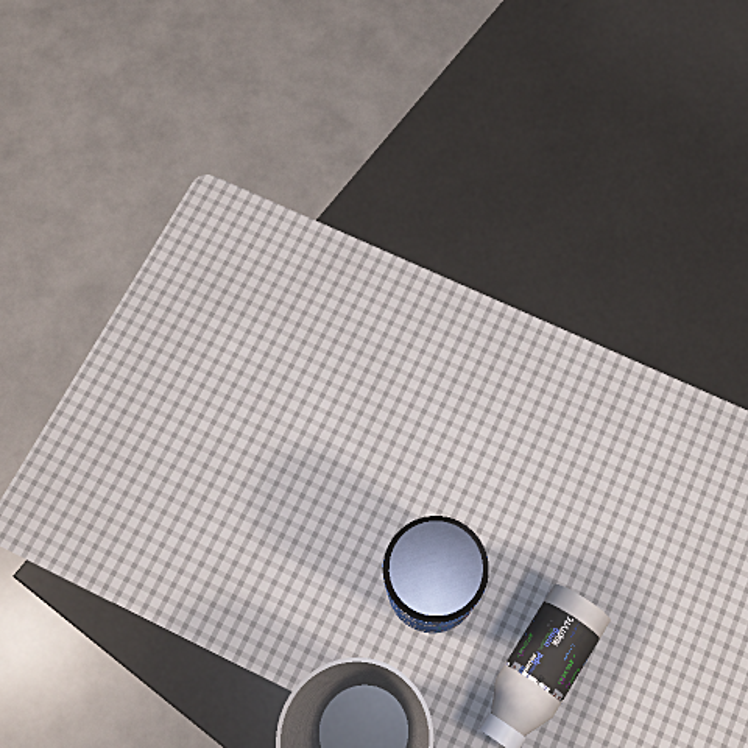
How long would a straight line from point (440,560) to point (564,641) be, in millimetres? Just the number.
123
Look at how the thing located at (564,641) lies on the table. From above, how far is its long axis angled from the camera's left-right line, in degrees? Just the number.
55
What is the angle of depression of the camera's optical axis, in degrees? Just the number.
73
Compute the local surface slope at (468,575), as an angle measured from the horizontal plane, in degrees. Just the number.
0
